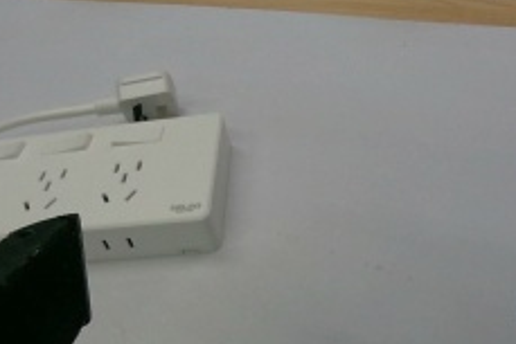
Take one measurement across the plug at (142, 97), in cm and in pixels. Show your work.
True size ~ 3.4 cm
Endpoints: (121, 101), (174, 92)
Size in pixels = sqrt((174 - 121)**2 + (101 - 92)**2) = 54 px
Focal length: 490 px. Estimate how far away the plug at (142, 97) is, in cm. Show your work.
Distance from the camera = focal length * true size / size in pixels = 490 * 3.4 / 54 = 30.9 cm
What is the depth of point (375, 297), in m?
0.21
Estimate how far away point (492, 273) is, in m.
0.21
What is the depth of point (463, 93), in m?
0.30
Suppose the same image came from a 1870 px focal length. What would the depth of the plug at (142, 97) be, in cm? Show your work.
Distance from the camera = focal length * true size / size in pixels = 1870 * 3.4 / 54 = 117.7 cm
